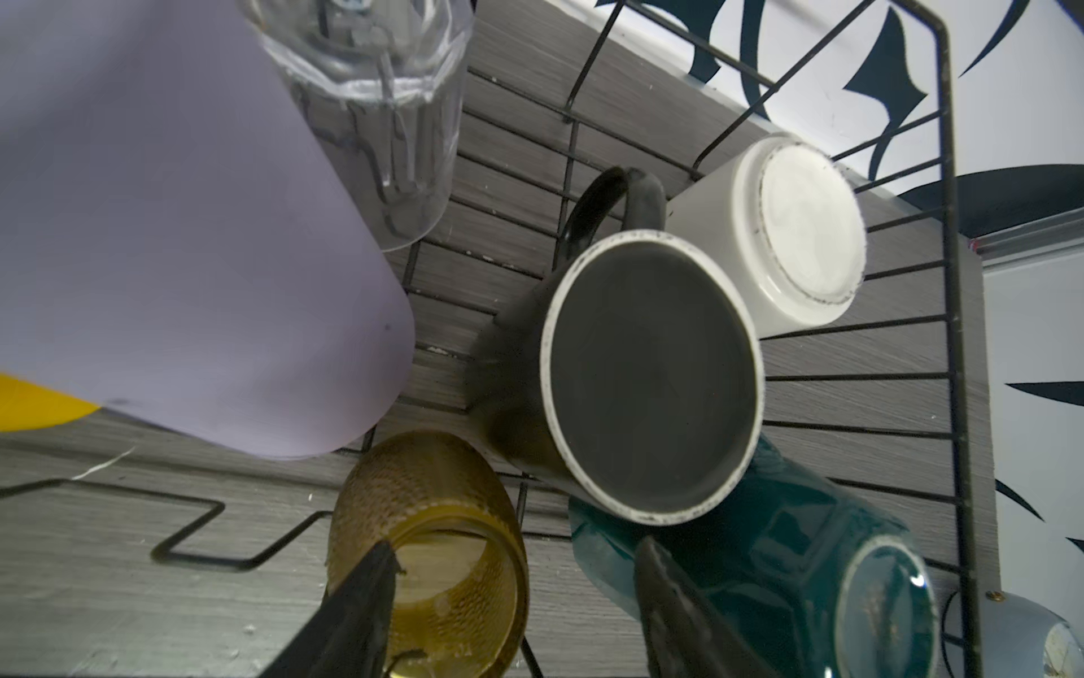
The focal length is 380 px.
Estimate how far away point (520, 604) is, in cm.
11.3
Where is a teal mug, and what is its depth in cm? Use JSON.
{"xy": [792, 558], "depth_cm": 10.8}
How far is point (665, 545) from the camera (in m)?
0.137
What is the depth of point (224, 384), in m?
0.079
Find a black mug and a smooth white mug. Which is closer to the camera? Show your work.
Black mug: at (651, 376), depth ≈ 11.1 cm
Smooth white mug: at (779, 235), depth ≈ 15.9 cm
Comparison: 11.1 < 15.9
Closer: black mug
